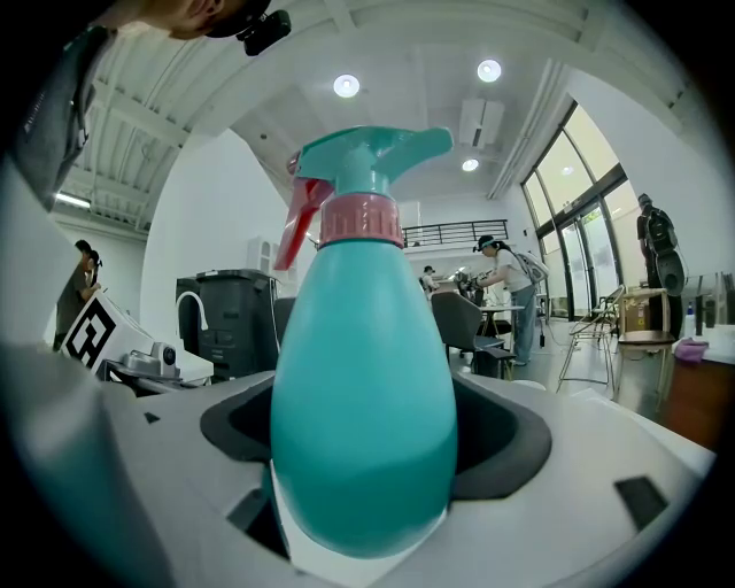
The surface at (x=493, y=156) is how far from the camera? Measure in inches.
approx. 157.7 in
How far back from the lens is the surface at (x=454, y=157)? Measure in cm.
approx. 462.0 cm
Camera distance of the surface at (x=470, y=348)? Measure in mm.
approx. 1011 mm
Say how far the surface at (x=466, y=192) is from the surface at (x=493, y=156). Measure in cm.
approx. 178.4 cm
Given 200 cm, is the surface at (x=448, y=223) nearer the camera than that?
no
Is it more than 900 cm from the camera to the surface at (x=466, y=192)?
no
